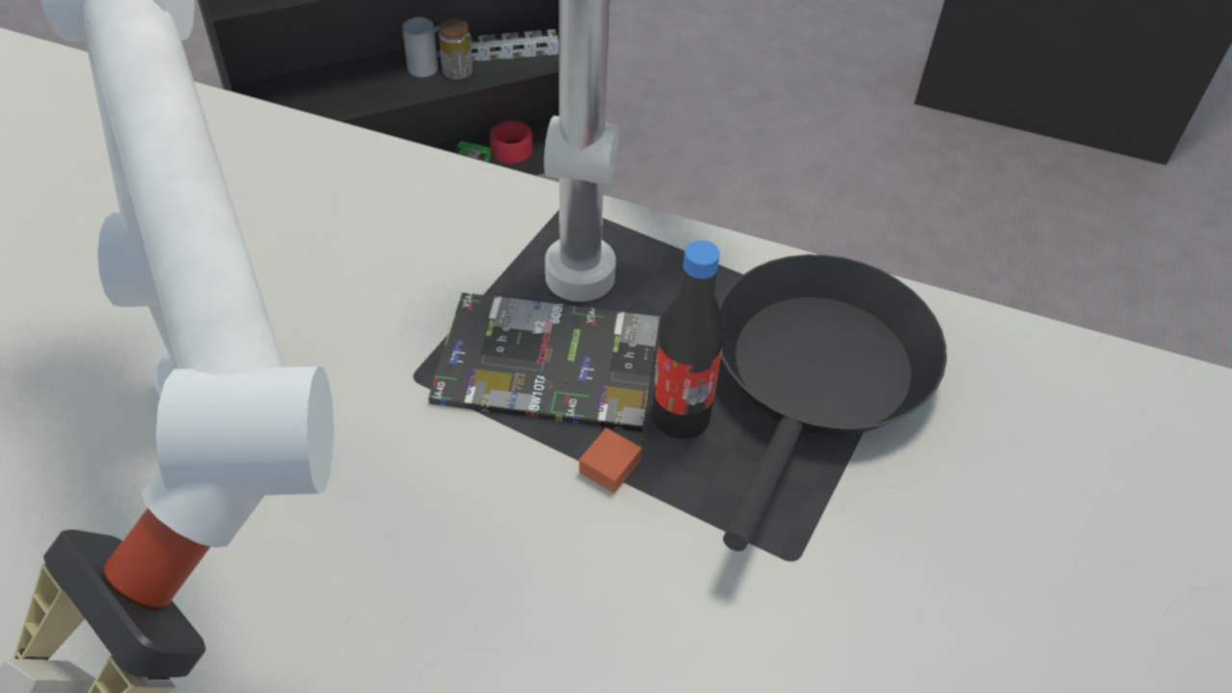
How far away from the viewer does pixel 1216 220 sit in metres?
2.590

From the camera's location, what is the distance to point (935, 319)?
1.143m

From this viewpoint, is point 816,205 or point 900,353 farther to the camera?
point 816,205

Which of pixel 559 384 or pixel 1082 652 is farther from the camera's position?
pixel 559 384

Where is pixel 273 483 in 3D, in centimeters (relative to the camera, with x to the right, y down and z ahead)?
(-21.6, 8.6, 68.3)

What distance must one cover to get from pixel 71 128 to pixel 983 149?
2127 mm

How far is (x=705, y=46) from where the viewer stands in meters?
2.991

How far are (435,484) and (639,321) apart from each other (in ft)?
0.942

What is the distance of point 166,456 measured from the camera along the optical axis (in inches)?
26.29

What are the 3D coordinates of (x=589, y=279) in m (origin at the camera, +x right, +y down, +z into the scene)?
(-0.029, -0.073, 1.178)

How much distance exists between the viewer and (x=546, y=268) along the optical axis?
3.933 feet

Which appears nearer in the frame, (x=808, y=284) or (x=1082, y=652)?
(x=1082, y=652)

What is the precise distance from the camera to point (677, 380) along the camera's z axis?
1.018 meters

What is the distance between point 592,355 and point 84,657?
542 millimetres

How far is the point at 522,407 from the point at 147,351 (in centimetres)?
40.2

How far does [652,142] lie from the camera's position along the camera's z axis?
2.709 m

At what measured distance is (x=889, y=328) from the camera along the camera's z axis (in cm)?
118.7

